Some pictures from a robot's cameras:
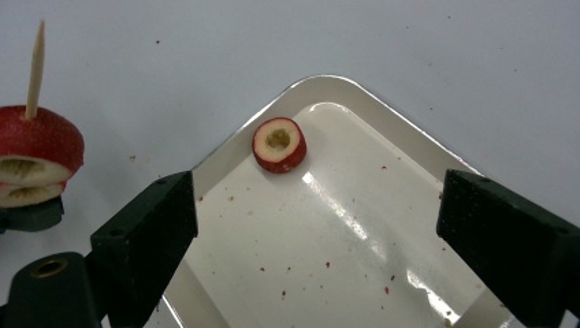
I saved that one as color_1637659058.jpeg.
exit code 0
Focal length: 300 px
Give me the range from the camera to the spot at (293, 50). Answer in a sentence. Relative to the camera, the spot at (293, 50) sits at a depth of 21.1 cm.
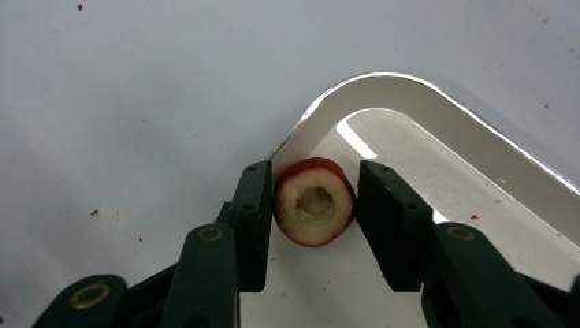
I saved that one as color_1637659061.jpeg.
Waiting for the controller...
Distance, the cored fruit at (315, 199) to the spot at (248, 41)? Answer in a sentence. The straight-line distance between the cored fruit at (315, 199) and the spot at (248, 41) is 8.2 cm.
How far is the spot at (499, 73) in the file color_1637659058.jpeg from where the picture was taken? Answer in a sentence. From the lens, the spot at (499, 73) in the file color_1637659058.jpeg is about 17.8 cm away.
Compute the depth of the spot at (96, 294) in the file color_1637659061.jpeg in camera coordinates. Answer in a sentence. The depth of the spot at (96, 294) in the file color_1637659061.jpeg is 5.4 cm.
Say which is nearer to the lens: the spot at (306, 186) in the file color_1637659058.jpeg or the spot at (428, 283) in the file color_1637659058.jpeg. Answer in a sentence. The nearer to the camera, of the spot at (306, 186) in the file color_1637659058.jpeg and the spot at (428, 283) in the file color_1637659058.jpeg, is the spot at (428, 283) in the file color_1637659058.jpeg.
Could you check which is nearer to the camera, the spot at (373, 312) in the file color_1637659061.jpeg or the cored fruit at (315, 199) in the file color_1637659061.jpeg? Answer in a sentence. Of the cored fruit at (315, 199) in the file color_1637659061.jpeg and the spot at (373, 312) in the file color_1637659061.jpeg, the one nearer the lens is the cored fruit at (315, 199) in the file color_1637659061.jpeg.
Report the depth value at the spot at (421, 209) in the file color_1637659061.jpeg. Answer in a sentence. From where the picture was taken, the spot at (421, 209) in the file color_1637659061.jpeg is about 6.7 cm away.
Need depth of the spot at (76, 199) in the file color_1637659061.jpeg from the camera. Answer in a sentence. The range from the camera to the spot at (76, 199) in the file color_1637659061.jpeg is 14.0 cm.
